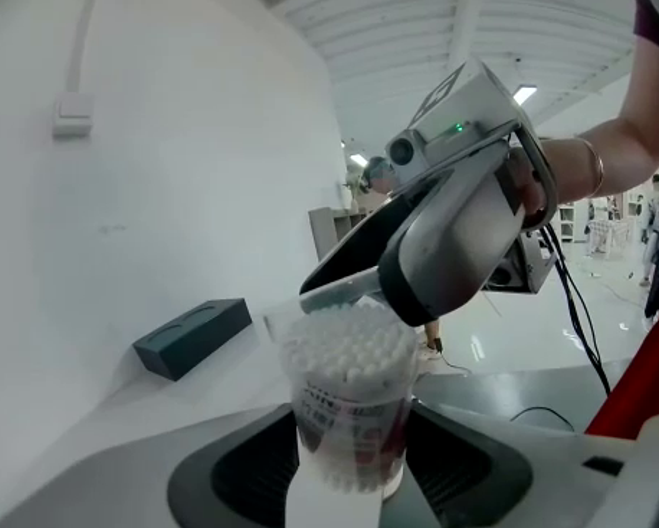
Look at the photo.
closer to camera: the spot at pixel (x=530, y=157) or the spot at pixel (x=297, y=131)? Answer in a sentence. It's the spot at pixel (x=530, y=157).
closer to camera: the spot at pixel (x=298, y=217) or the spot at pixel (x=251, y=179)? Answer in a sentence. It's the spot at pixel (x=251, y=179).
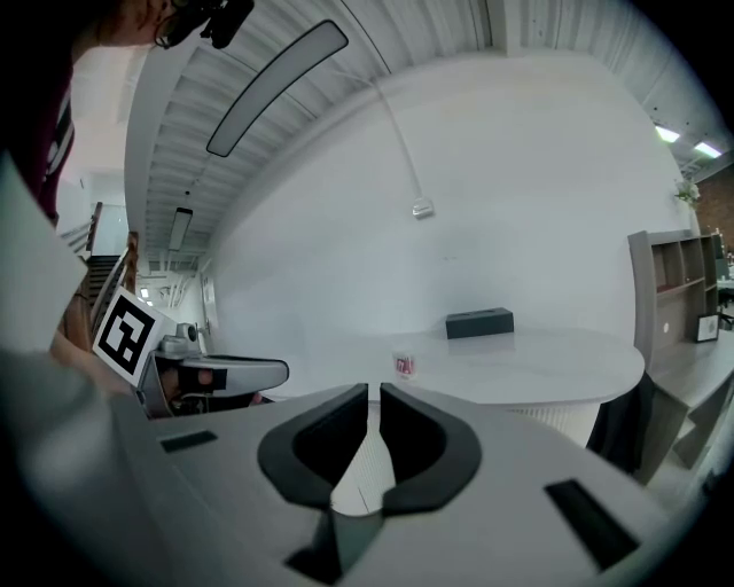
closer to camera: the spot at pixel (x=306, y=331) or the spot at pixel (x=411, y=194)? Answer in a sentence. It's the spot at pixel (x=411, y=194).
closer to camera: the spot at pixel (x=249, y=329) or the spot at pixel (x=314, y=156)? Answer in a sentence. It's the spot at pixel (x=314, y=156).
